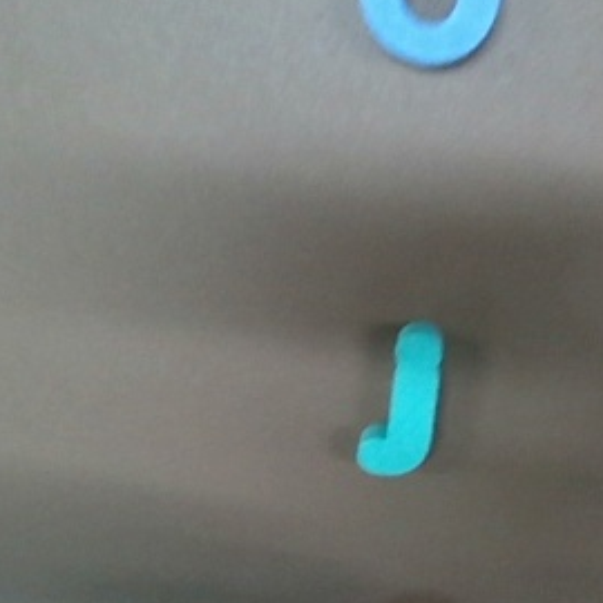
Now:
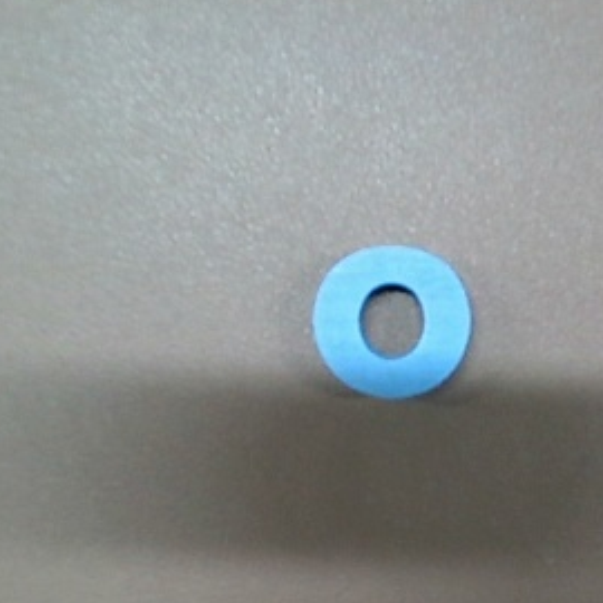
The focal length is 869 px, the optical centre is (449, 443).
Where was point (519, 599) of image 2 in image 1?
[517, 266]
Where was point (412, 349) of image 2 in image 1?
[445, 18]
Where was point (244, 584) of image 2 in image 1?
[283, 226]
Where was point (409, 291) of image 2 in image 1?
out of view
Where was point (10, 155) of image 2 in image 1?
out of view
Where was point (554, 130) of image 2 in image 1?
out of view
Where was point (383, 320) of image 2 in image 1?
out of view
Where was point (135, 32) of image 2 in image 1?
out of view
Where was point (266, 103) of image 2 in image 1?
out of view
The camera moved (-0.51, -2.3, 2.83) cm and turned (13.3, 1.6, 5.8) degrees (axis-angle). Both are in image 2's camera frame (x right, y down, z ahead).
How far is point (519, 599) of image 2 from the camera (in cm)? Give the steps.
In image 1: (517, 266)
Lens distortion: small
Corrected for the turn = (517, 266) rotated by (-13.3, -1.6, -5.8) degrees = (484, 465)
Disparity in y = 465 - 599 = -134 px
Pixels from centre = 465 - 443 = 22 px
Depth = (focal length * move down - pixels from centre * move ahead) / disparity = (869 * (-2.3) - 22 * 2.83) / (-134) = (-1998.7 - 62.26) / (-134) = -2060.96 / (-134) = 15.4 cm
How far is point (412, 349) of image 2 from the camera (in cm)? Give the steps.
In image 1: (445, 18)
Lens distortion: small
Corrected for the turn = (445, 18) rotated by (-13.3, -1.6, -5.8) degrees = (392, 249)
Disparity in y = 249 - 349 = -100 px
Pixels from centre = 249 - 443 = -194 px
Depth = (focal length * move down - pixels from centre * move ahead) / disparity = (869 * (-2.3) - (-194) * 2.83) / (-100) = (-1998.7 - (-549.02)) / (-100) = -1449.68 / (-100) = 14.5 cm
